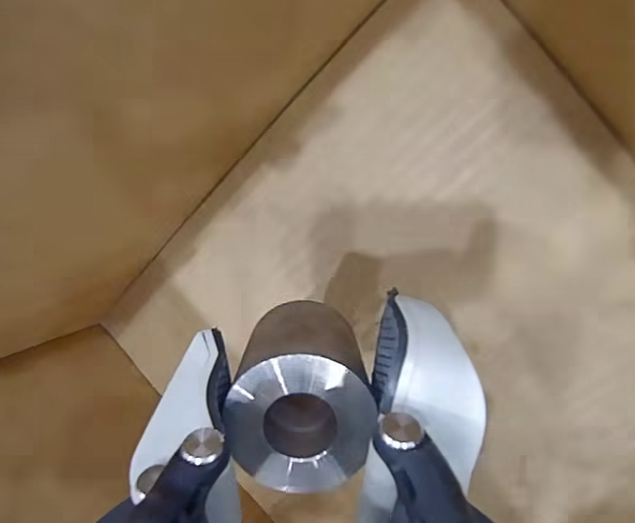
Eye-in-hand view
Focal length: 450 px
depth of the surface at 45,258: 14 cm
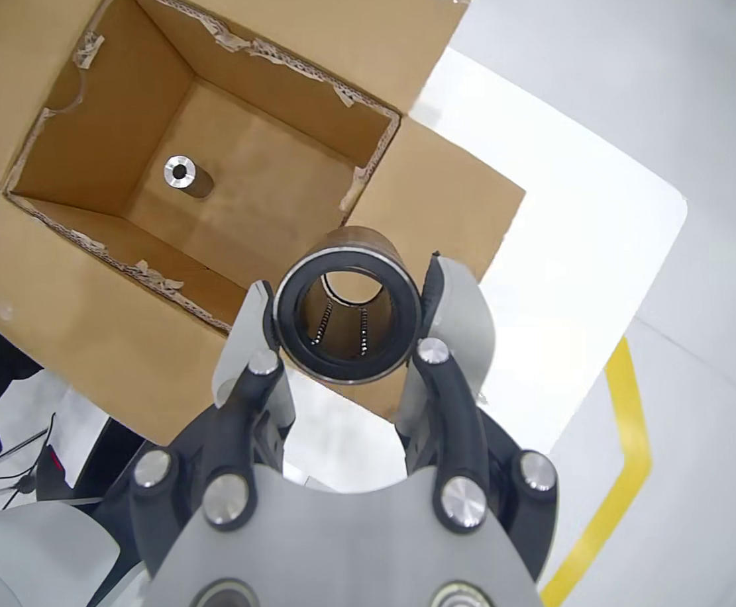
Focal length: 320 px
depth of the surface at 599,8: 99 cm
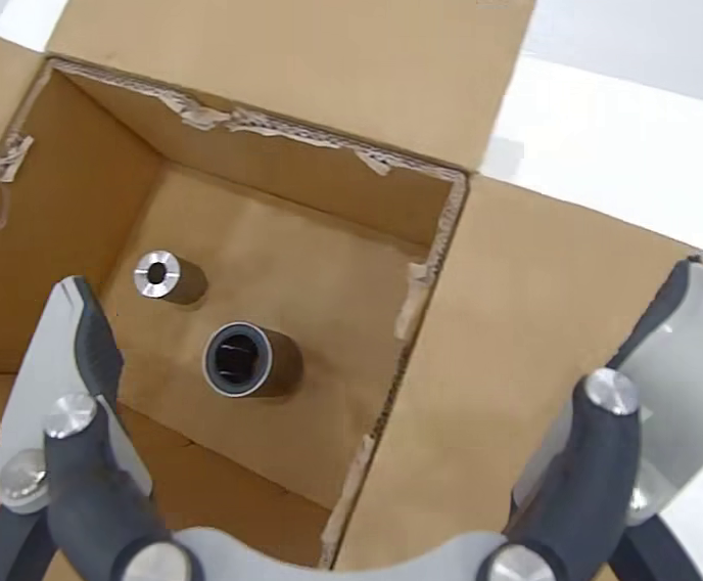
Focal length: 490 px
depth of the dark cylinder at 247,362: 37 cm
